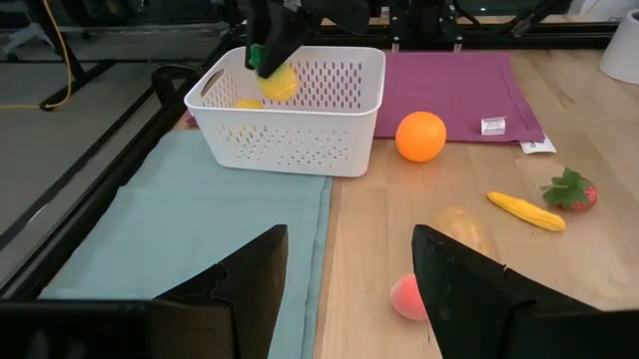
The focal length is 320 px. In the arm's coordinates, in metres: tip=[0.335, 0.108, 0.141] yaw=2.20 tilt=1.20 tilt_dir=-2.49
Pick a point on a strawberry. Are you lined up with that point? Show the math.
Strawberry: pixel (571, 193)
Going straight down, the gripper lands: below the picture
Error right in the picture ≈ 0.202 m
Error up in the picture ≈ 0.137 m
Picture right, in the arm's axes = (cos(yaw), sin(yaw)) = (cos(2.20), sin(2.20)) = (-0.589, 0.808)
Picture up, in the arm's axes = (-sin(yaw), cos(yaw)) = (-0.808, -0.589)
Move = error right × picture right + error up × picture up = 0.202 × (-0.589, 0.808) + 0.137 × (-0.808, -0.589) = (-0.230, 0.083) m
Goal = tip + move = (0.335, 0.108) + (-0.230, 0.083) = (0.105, 0.191) m
Length of the move = √((-0.230)² + 0.083²) = 0.245 m
Lined up (within 0.02 m)? 0.245 ≥ 0.02, so no
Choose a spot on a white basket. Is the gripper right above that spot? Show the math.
White basket: pixel (305, 136)
Going straight down, the gripper lands: below the picture
Error right in the picture ≈ -0.032 m
Error up in the picture ≈ 0.190 m
Picture right, in the arm's axes = (cos(yaw), sin(yaw)) = (cos(2.20), sin(2.20)) = (-0.589, 0.808)
Picture up, in the arm's axes = (-sin(yaw), cos(yaw)) = (-0.808, -0.589)
Move = error right × picture right + error up × picture up = -0.032 × (-0.589, 0.808) + 0.190 × (-0.808, -0.589) = (-0.135, -0.138) m
Goal = tip + move = (0.335, 0.108) + (-0.135, -0.138) = (0.200, -0.030) m
Length of the move = √((-0.135)² + (-0.138)²) = 0.193 m
Lined up (within 0.02 m)? 0.193 ≥ 0.02, so no
